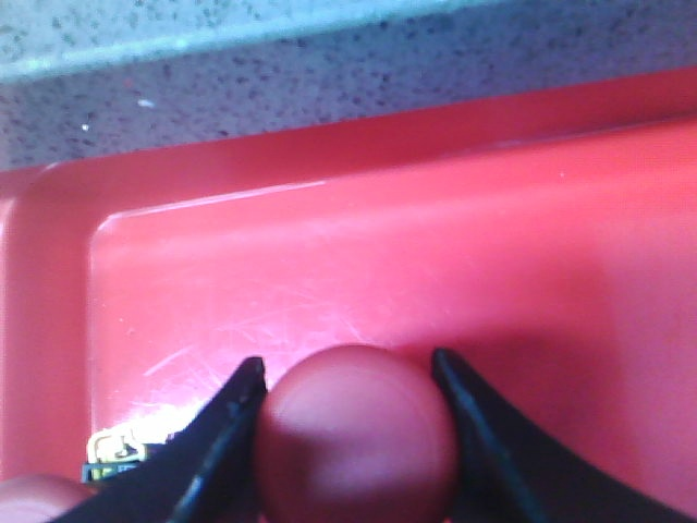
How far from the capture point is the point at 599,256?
0.574 ft

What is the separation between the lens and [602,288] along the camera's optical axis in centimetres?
17.3

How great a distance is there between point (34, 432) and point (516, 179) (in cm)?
17.6

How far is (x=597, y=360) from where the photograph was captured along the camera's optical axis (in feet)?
0.55

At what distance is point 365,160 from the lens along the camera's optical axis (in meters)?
0.18

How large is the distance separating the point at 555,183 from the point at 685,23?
7.2 cm

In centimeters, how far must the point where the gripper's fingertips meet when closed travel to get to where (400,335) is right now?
6.4

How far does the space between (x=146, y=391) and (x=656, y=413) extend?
0.16m

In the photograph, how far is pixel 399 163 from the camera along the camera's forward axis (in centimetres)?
18.8

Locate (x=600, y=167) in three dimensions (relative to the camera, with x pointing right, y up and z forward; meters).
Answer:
(0.085, 0.027, 0.181)

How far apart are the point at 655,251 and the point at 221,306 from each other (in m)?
0.14

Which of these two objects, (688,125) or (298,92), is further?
(688,125)

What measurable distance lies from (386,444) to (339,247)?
0.342 ft

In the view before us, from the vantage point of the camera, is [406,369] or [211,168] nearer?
[406,369]

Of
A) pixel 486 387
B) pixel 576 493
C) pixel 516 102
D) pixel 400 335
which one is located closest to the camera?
pixel 576 493

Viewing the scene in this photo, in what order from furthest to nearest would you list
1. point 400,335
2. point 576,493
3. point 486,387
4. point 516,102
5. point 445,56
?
point 400,335 → point 516,102 → point 445,56 → point 486,387 → point 576,493

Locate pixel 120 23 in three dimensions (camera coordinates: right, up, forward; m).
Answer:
(-0.045, 0.045, 0.108)

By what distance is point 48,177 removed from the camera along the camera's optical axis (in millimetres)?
170

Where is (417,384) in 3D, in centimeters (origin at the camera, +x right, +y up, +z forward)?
(1.3, -2.4, 9.5)

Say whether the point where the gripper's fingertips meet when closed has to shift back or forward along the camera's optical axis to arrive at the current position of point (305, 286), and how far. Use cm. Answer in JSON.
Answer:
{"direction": "forward", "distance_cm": 7.0}

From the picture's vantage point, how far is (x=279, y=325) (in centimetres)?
18.5

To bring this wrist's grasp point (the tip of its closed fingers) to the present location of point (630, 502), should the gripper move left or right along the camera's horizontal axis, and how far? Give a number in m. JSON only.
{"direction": "right", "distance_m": 0.030}

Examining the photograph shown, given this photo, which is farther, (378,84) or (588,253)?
(588,253)

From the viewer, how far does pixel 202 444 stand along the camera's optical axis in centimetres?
8.0

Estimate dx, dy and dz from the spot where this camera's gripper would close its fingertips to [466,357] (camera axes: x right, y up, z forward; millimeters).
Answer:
(36, -3, 57)

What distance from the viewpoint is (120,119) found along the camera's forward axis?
0.422 ft
